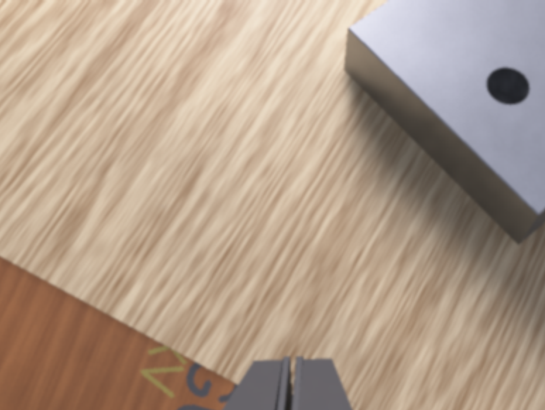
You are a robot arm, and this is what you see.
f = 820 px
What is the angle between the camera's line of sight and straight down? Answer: 25 degrees.
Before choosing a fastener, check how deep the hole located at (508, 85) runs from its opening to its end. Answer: 0.6 inches.
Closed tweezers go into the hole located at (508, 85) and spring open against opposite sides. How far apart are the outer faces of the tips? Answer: 0.7 inches.
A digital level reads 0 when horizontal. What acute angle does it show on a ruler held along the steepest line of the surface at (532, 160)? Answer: 0 degrees.
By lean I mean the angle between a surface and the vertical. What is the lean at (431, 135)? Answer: 0 degrees.
